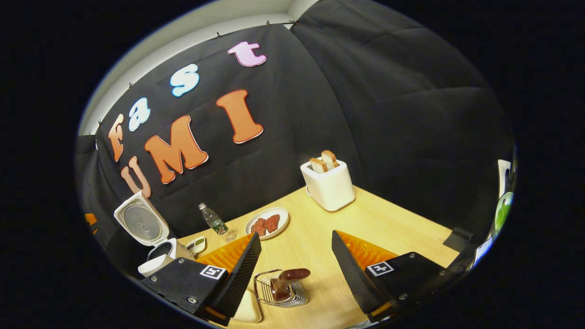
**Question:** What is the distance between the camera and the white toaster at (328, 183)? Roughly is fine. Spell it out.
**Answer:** four hundred thirty-two millimetres

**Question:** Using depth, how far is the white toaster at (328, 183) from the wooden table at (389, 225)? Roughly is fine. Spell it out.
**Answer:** two hundred thirty millimetres

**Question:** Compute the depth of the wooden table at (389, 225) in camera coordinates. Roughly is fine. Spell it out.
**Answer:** three hundred three millimetres

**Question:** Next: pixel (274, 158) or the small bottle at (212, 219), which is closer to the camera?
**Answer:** the small bottle at (212, 219)

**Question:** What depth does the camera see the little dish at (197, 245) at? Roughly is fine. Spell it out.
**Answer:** five hundred thirty-eight millimetres

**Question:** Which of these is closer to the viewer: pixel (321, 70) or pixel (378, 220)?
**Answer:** pixel (378, 220)

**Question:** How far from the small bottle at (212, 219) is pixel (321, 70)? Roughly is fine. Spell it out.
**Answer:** one thousand thirty-four millimetres

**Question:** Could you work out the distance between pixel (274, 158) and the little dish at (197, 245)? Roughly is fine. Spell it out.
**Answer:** six hundred seventy-six millimetres

